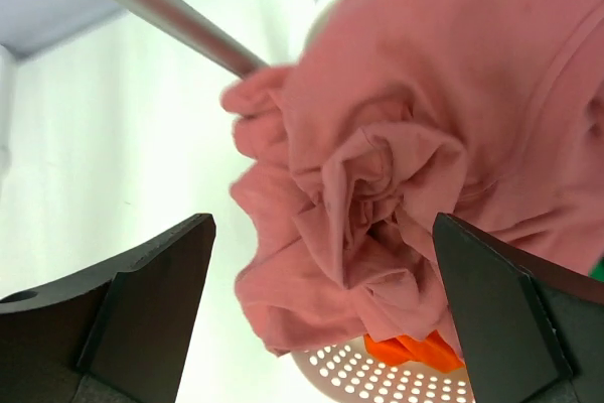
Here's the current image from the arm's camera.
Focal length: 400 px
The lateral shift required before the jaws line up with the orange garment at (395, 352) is 0.060 metres to the right.
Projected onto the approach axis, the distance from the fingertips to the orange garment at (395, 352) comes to 0.016 metres.
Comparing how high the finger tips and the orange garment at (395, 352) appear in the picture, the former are higher.
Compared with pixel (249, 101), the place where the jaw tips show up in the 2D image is lower.
